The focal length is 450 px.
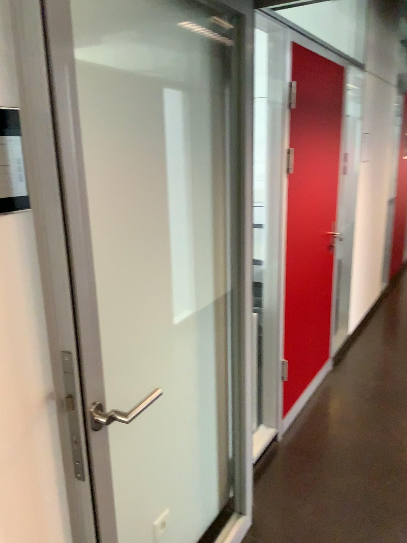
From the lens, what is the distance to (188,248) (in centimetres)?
159

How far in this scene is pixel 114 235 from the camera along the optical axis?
1.24 metres

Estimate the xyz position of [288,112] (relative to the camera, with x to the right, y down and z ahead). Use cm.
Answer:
(42, -76, 223)

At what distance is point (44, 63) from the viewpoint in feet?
2.70

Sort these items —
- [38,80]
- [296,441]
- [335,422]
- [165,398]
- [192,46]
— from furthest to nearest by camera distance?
1. [335,422]
2. [296,441]
3. [165,398]
4. [192,46]
5. [38,80]

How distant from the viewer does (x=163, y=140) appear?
4.58ft

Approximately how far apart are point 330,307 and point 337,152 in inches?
45.5

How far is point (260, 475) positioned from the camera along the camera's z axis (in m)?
2.28

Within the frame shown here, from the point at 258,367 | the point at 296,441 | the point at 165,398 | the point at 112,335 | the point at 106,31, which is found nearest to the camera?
the point at 106,31

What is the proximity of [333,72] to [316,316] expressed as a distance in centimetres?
157

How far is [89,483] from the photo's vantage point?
1054 millimetres

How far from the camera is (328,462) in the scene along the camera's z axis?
93.7 inches

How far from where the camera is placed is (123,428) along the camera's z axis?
4.39ft

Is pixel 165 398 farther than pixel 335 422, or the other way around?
pixel 335 422

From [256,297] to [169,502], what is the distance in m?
0.93

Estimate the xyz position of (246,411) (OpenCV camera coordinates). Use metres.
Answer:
(0.18, 0.61, 1.88)

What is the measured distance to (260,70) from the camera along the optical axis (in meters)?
2.02

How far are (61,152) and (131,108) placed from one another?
1.50ft

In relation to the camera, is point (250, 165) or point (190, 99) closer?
point (190, 99)

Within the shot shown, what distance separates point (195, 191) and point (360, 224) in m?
2.74

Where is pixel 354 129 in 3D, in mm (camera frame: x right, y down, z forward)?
(1154, -1037, 3439)

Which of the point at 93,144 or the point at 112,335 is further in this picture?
the point at 112,335

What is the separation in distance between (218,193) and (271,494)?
4.81ft
